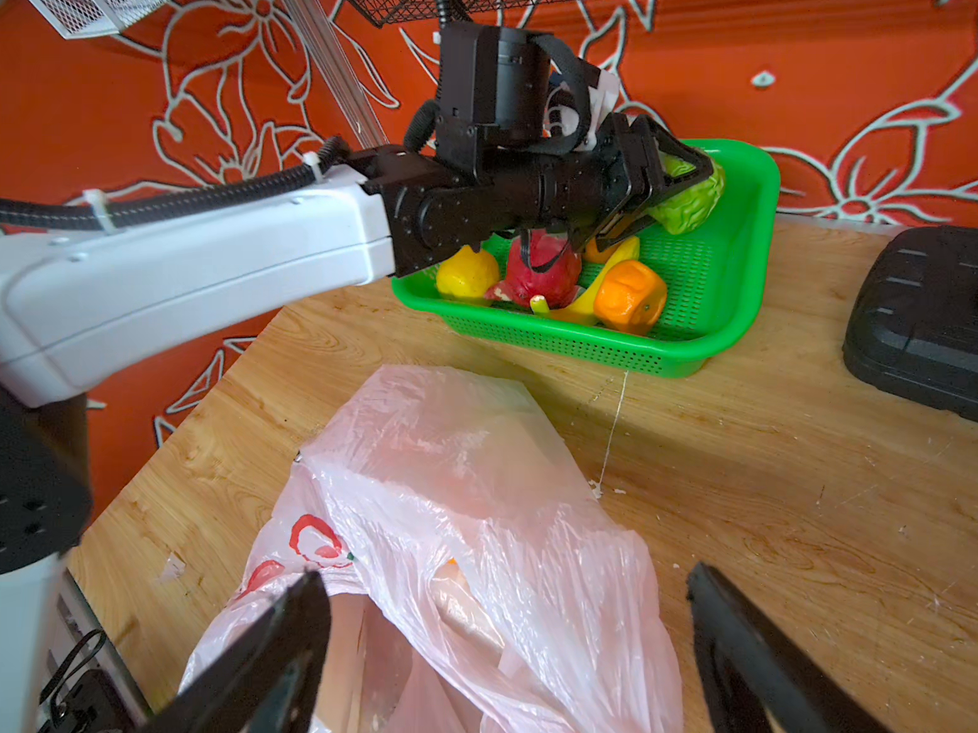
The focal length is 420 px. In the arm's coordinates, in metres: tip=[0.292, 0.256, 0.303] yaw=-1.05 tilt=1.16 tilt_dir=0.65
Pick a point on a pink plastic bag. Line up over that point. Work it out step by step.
Pink plastic bag: pixel (475, 506)
Going straight down, the gripper lands at: (585, 644)
Error right in the picture ≈ -0.047 m
Error up in the picture ≈ 0.057 m
Picture right, in the arm's axes = (cos(yaw), sin(yaw)) = (cos(-1.05), sin(-1.05)) = (0.498, -0.867)
Picture up, in the arm's axes = (-sin(yaw), cos(yaw)) = (0.867, 0.498)
Move = error right × picture right + error up × picture up = -0.047 × (0.498, -0.867) + 0.057 × (0.867, 0.498) = (0.026, 0.069) m
Goal = tip + move = (0.292, 0.256) + (0.026, 0.069) = (0.318, 0.325) m
Length of the move = √(0.026² + 0.069²) = 0.074 m
Already lined up (within 0.02 m)? 0.074 ≥ 0.02, so no
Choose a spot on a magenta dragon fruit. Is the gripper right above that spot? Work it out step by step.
Magenta dragon fruit: pixel (541, 267)
Going straight down, the gripper lands at: (585, 644)
Error right in the picture ≈ -0.017 m
Error up in the picture ≈ 0.310 m
Picture right, in the arm's axes = (cos(yaw), sin(yaw)) = (cos(-1.05), sin(-1.05)) = (0.498, -0.867)
Picture up, in the arm's axes = (-sin(yaw), cos(yaw)) = (0.867, 0.498)
Move = error right × picture right + error up × picture up = -0.017 × (0.498, -0.867) + 0.310 × (0.867, 0.498) = (0.260, 0.169) m
Goal = tip + move = (0.292, 0.256) + (0.260, 0.169) = (0.552, 0.425) m
Length of the move = √(0.260² + 0.169²) = 0.310 m
Lined up (within 0.02 m)? 0.310 ≥ 0.02, so no
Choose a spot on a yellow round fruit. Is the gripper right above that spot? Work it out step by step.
Yellow round fruit: pixel (469, 274)
Going straight down, the gripper lands at: (585, 644)
Error right in the picture ≈ -0.105 m
Error up in the picture ≈ 0.348 m
Picture right, in the arm's axes = (cos(yaw), sin(yaw)) = (cos(-1.05), sin(-1.05)) = (0.498, -0.867)
Picture up, in the arm's axes = (-sin(yaw), cos(yaw)) = (0.867, 0.498)
Move = error right × picture right + error up × picture up = -0.105 × (0.498, -0.867) + 0.348 × (0.867, 0.498) = (0.249, 0.264) m
Goal = tip + move = (0.292, 0.256) + (0.249, 0.264) = (0.541, 0.520) m
Length of the move = √(0.249² + 0.264²) = 0.363 m
Lined up (within 0.02 m)? 0.363 ≥ 0.02, so no
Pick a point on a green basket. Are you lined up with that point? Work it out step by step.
Green basket: pixel (736, 296)
Going straight down, the gripper lands at: (585, 644)
Error right in the picture ≈ 0.144 m
Error up in the picture ≈ 0.232 m
Picture right, in the arm's axes = (cos(yaw), sin(yaw)) = (cos(-1.05), sin(-1.05)) = (0.498, -0.867)
Picture up, in the arm's axes = (-sin(yaw), cos(yaw)) = (0.867, 0.498)
Move = error right × picture right + error up × picture up = 0.144 × (0.498, -0.867) + 0.232 × (0.867, 0.498) = (0.273, -0.009) m
Goal = tip + move = (0.292, 0.256) + (0.273, -0.009) = (0.565, 0.247) m
Length of the move = √(0.273² + (-0.009)²) = 0.273 m
Lined up (within 0.02 m)? 0.273 ≥ 0.02, so no
